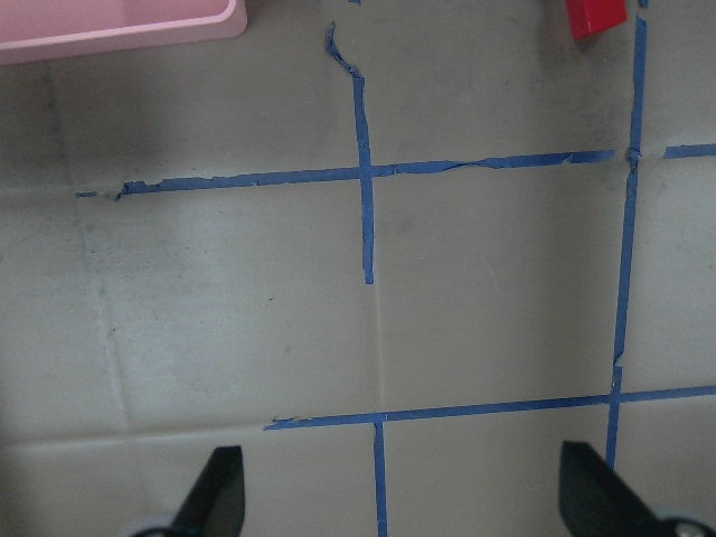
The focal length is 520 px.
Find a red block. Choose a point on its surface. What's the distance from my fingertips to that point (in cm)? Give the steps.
Where the fingertips would meet: at (398, 457), depth: about 16.0 cm
Red block: at (590, 16), depth: about 39.6 cm
Ahead = object depth - fingertip depth = 39.6 - 16.0 = 23.6 cm
Right of the fingertips: about 16.4 cm
Down from the fingertips: about -25.2 cm
Straight-line distance = sqrt(ahead^2 + right^2 + down^2) = sqrt(23.6^2 + 16.4^2 + (-25.2)^2) = 38.2 cm
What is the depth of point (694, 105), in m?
0.446
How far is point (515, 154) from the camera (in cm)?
45.0
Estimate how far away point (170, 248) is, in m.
0.456
